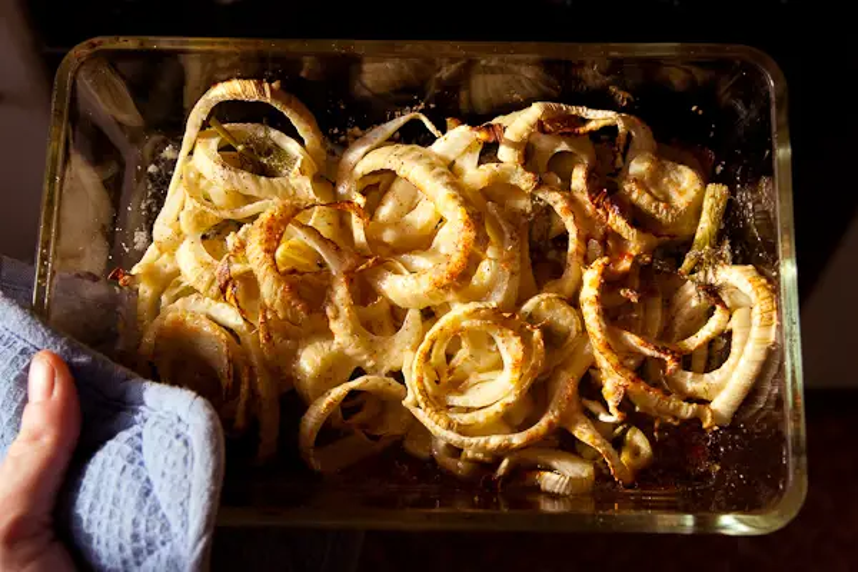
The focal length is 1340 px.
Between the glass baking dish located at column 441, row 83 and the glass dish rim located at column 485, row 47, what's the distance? 0.029 m
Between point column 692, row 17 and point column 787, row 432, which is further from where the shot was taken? Point column 692, row 17
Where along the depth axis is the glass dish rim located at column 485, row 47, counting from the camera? 0.547 m
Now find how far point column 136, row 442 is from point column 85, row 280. 0.084 m
